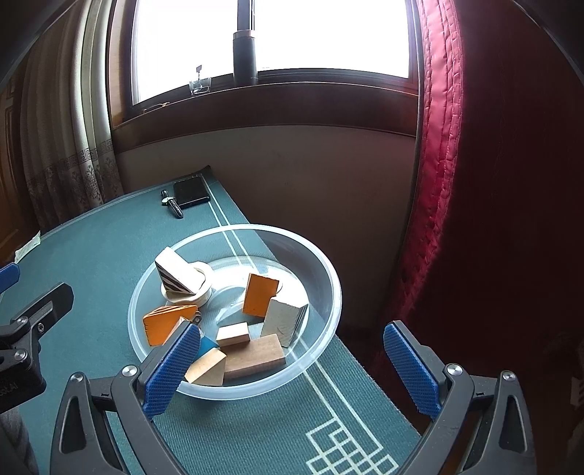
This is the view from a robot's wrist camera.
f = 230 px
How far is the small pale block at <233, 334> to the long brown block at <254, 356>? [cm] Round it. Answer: Between the small pale block at <233, 334> and the long brown block at <254, 356>, the distance is 3cm.
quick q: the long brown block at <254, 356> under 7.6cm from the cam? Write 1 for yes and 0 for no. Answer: 0
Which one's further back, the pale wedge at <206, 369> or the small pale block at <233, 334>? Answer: Ranking the pale wedge at <206, 369> and the small pale block at <233, 334> by depth, the farther comes out as the small pale block.
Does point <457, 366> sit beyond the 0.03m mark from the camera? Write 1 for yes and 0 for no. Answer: 1
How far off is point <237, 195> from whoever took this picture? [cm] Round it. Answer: Point <237, 195> lies at roughly 65cm from the camera.
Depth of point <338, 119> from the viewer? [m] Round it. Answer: The range from the camera to point <338, 119> is 0.46m.
